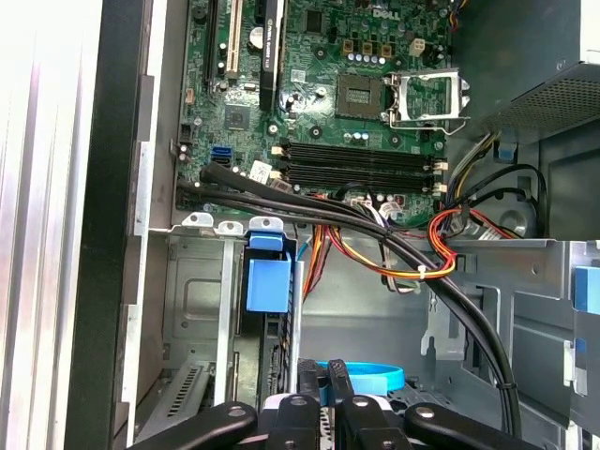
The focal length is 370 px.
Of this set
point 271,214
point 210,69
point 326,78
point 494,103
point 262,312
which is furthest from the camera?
point 326,78

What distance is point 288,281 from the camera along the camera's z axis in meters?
0.190

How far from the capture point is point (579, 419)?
0.633 feet

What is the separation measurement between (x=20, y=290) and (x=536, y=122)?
0.470m

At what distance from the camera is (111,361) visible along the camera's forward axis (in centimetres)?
16.2

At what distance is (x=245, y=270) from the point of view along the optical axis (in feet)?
0.626

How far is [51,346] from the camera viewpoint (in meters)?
0.319

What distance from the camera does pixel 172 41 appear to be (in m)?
0.284

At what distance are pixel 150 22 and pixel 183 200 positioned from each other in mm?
158

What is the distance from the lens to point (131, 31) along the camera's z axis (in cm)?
16.9

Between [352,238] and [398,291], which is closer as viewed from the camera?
[398,291]

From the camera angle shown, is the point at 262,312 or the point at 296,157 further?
the point at 296,157

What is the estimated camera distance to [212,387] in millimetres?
280

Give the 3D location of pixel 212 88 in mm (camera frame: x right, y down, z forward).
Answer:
(-77, -123, 324)

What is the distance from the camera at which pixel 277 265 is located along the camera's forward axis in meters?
0.189

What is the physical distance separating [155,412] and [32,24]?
34.7cm

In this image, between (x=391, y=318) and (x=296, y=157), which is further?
(x=391, y=318)

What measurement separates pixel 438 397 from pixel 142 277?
0.925ft

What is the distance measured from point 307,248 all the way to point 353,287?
0.284 ft

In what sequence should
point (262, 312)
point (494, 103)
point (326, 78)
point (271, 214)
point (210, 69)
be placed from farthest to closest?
point (326, 78) → point (210, 69) → point (494, 103) → point (271, 214) → point (262, 312)

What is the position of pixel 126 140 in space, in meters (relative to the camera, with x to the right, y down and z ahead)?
(-0.079, -0.040, 0.167)

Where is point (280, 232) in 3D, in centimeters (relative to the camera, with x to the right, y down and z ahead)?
(-1.0, 0.2, 19.2)

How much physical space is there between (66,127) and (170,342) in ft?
0.699
